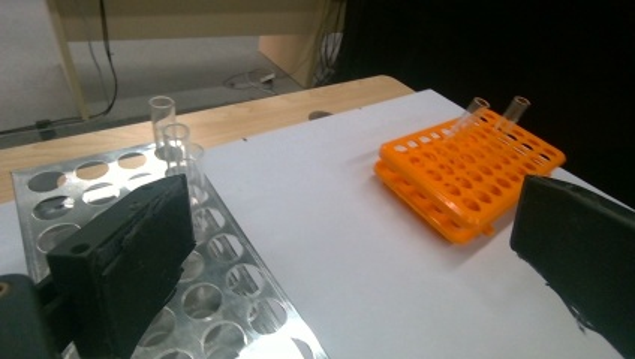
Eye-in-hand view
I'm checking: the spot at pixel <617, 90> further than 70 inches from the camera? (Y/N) N
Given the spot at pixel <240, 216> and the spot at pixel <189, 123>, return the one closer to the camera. spot at pixel <240, 216>
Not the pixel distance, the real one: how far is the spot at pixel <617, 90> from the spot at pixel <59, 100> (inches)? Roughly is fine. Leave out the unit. 81
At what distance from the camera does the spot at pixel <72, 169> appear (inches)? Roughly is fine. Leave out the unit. 8
